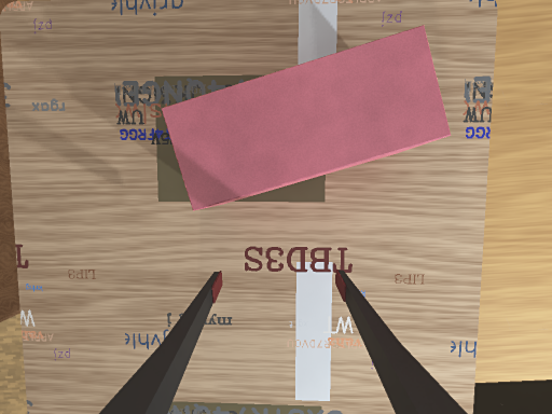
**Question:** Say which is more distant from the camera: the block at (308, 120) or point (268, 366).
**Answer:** Point (268, 366)

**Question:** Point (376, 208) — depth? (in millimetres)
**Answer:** 194 mm

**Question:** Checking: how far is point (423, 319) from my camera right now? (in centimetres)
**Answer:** 19.9 cm

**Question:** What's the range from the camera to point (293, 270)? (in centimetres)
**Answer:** 20.0 cm

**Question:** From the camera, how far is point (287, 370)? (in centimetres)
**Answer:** 20.6 cm

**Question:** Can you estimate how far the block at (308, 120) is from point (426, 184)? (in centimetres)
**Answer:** 12.4 cm

